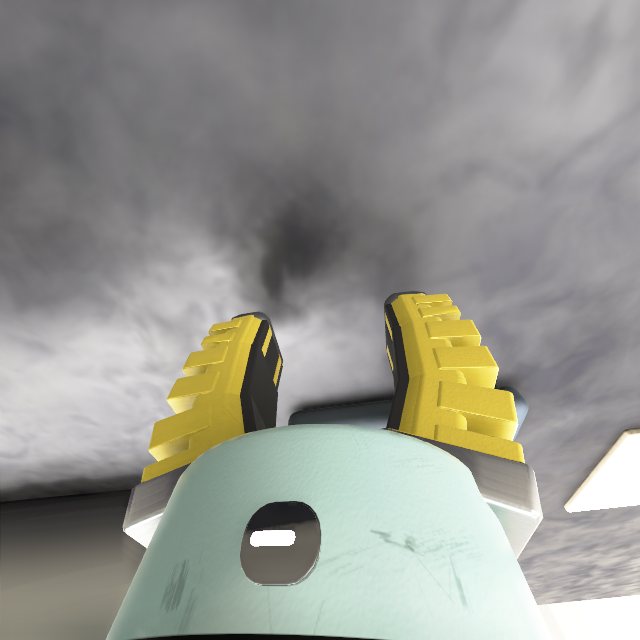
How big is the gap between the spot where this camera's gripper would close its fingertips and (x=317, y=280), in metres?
0.038

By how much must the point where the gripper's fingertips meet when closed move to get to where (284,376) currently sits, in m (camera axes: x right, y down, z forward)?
(-0.027, 0.026, 0.056)

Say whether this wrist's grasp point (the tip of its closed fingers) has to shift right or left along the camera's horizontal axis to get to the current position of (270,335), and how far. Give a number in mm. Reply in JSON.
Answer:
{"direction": "left", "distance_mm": 26}

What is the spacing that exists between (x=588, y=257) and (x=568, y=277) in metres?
0.012

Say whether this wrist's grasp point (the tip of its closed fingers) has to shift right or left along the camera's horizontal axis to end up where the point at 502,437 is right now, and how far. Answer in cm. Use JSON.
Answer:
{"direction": "right", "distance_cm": 3.7}

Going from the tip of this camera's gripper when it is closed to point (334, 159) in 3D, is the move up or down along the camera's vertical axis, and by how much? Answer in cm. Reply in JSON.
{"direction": "up", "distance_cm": 7.7}

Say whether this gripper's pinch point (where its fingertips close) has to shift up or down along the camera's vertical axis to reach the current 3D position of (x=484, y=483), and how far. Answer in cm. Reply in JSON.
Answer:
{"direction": "down", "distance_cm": 1.8}

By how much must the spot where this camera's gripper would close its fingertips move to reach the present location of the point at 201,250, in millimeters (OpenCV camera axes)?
(-60, -44, 9)

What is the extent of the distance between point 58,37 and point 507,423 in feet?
0.565

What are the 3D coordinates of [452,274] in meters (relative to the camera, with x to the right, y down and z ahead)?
(0.069, -0.024, 0.140)

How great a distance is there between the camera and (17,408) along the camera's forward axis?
17.7 centimetres

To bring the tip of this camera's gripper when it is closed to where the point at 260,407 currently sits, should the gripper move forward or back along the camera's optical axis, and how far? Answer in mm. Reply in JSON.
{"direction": "back", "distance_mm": 29}

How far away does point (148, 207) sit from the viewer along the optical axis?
0.380 feet

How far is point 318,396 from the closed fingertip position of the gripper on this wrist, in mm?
79

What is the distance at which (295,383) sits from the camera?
0.177m

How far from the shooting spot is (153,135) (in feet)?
0.336

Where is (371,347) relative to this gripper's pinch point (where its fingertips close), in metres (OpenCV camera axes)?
(0.027, 0.006, 0.046)

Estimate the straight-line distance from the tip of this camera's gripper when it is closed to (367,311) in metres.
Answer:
0.042

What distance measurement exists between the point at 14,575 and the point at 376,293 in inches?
12.42

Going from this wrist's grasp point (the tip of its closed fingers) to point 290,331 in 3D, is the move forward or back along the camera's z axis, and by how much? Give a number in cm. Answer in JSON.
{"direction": "forward", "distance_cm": 3.7}
